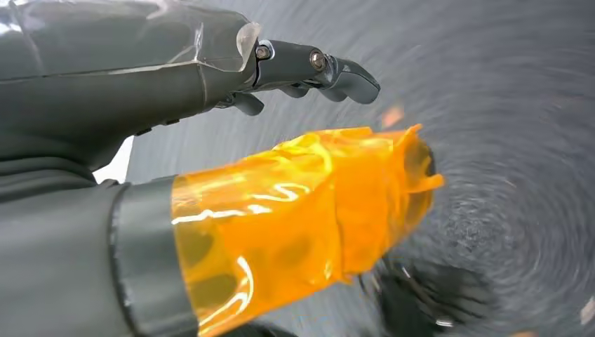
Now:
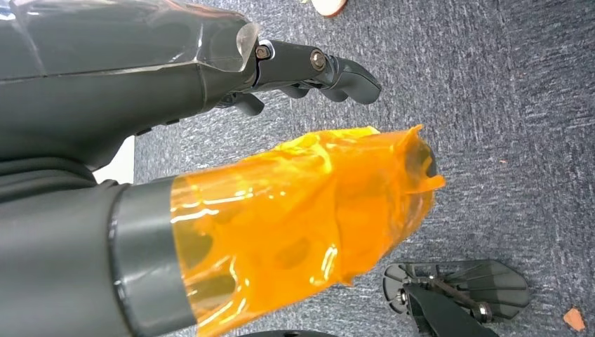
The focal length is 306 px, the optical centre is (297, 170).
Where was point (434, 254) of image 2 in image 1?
[414, 250]
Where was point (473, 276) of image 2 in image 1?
[443, 280]
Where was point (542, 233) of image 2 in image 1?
[521, 259]
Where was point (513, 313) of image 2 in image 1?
[469, 320]
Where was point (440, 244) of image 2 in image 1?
[423, 243]
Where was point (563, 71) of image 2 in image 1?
out of view
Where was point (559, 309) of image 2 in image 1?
[511, 327]
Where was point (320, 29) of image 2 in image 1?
out of view
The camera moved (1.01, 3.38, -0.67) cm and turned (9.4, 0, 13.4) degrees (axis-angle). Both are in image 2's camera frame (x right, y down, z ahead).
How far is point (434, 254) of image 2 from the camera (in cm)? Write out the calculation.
Match in image 1: (414, 250)
Lens distortion: small
With the camera's turn undone = (414, 250) rotated by (-9.4, 0, -13.4) degrees = (442, 274)
Shift in y = 274 - 254 = 20 px
Pixels from centre = 274 - 170 = 104 px
Depth = (focal length * move down - pixels from centre * move ahead) / shift = (306 * 3.38 - 104 * (-0.67)) / 20 = (1034.28 - (-69.68)) / 20 = 1103.96 / 20 = 55.2 cm
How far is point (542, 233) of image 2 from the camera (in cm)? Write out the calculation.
Match in image 1: (521, 259)
Lens distortion: small
With the camera's turn undone = (521, 259) rotated by (-9.4, 0, -13.4) degrees = (553, 257)
Shift in y = 257 - 233 = 24 px
Pixels from centre = 257 - 170 = 87 px
Depth = (focal length * move down - pixels from centre * move ahead) / shift = (306 * 3.38 - 87 * (-0.67)) / 24 = (1034.28 - (-58.29)) / 24 = 1092.57 / 24 = 45.5 cm
